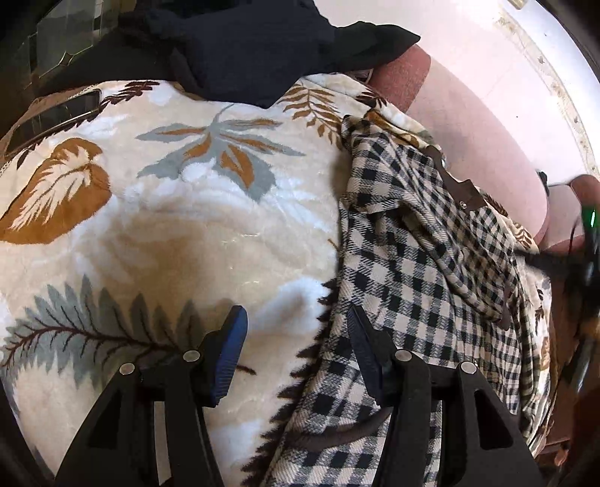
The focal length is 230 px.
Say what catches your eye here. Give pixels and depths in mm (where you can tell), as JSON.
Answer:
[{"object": "cream leaf-print blanket", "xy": [169, 210], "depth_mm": 137}, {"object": "dark phone-like slab", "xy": [53, 116]}, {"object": "black-and-cream checked shirt", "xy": [420, 262], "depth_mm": 209}]

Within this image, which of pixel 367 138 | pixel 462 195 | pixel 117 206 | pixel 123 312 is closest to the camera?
pixel 123 312

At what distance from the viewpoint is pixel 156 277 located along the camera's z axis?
0.123 m

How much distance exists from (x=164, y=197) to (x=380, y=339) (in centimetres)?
16.3

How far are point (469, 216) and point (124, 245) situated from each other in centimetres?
48.6

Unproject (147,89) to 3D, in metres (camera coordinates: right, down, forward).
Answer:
(-0.205, -0.220, 0.204)

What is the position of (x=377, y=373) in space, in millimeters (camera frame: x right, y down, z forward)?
(29, 46, 73)

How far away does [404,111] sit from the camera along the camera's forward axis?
400 millimetres

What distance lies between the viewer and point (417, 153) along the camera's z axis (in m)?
0.329

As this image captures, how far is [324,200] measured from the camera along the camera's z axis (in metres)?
0.214

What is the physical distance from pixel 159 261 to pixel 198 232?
32 mm

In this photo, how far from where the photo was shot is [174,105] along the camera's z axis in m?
0.204

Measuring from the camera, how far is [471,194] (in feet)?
1.197

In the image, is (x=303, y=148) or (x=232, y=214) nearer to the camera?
(x=232, y=214)

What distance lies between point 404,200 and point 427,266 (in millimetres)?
72

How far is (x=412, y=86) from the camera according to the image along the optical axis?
1.189ft

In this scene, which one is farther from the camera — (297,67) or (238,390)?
(297,67)

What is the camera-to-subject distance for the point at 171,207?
138mm
